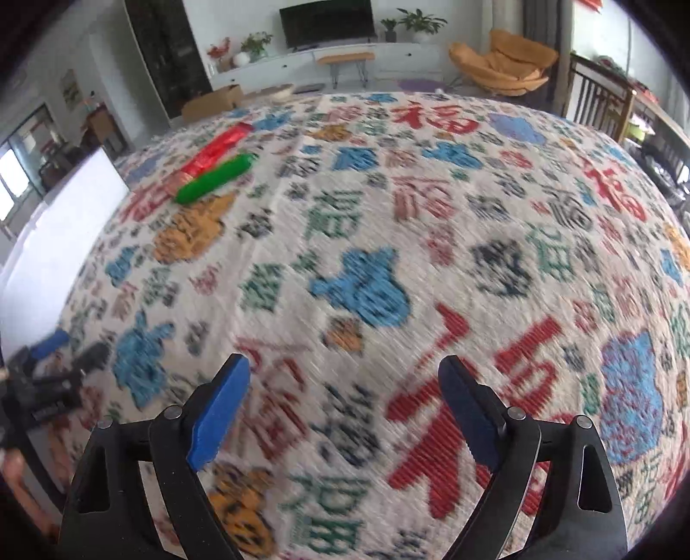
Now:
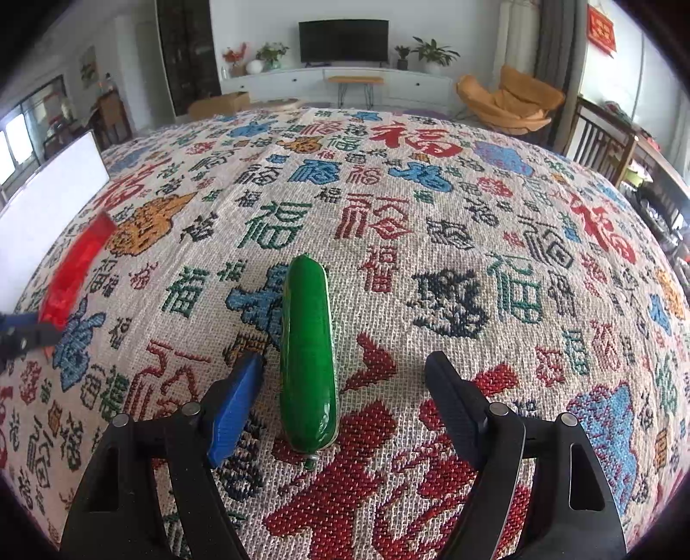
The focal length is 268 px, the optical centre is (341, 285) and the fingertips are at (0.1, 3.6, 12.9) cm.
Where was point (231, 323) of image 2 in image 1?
[321, 309]
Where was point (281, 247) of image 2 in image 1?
[347, 233]
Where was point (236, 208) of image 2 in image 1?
[288, 202]
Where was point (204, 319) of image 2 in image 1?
[291, 310]
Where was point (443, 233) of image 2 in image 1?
[483, 208]
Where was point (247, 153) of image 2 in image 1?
[277, 147]
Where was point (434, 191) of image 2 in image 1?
[467, 169]
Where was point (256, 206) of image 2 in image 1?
[308, 197]
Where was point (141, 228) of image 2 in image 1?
[188, 233]
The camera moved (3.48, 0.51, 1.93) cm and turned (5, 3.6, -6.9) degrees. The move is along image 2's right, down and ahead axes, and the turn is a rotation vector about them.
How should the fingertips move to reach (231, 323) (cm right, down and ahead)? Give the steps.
Match in image 1: (321, 309)
Lens distortion: too large to triangulate
Estimated depth ≈ 13.4 cm
Right of the camera ≈ -5.9 cm
Down from the camera ≈ 2.0 cm
Offset = (right, down, depth) − fingertips = (-5.9, 2.0, 13.4) − (0.1, 3.6, 12.9) = (-6.0, -1.6, 0.5) cm
Is that point where the fingertips would close? no
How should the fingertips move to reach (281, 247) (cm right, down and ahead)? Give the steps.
Match in image 1: (347, 233)
Lens distortion: small
Without the rotation = (347, 233) rotated by (-5, -3.6, 6.9) degrees = (335, 257)
Disparity in x = 335 − 281 = 54 px
Pixels from centre = 335 − 341 = -6 px
Depth = (focal length × move right − pixels from centre × move ahead) ÷ disparity = (268 × 3.48 − (-6) × 1.93) ÷ 54 = (932.64 − (-11.58)) ÷ 54 = 944.22 ÷ 54 = 17.5 cm
Right of the camera = (x − centre x) × depth ÷ focal length = (281 − 341) × 17.5 ÷ 268 = -3.9 cm
Down from the camera = (y − centre y) × depth ÷ focal length = (247 − 285) × 17.5 ÷ 268 = -2.5 cm
Offset = (right, down, depth) − fingertips = (-3.9, -2.5, 17.5) − (0.1, 3.6, 12.9) = (-4.0, -6.1, 4.6) cm
Is that point where the fingertips would close? no
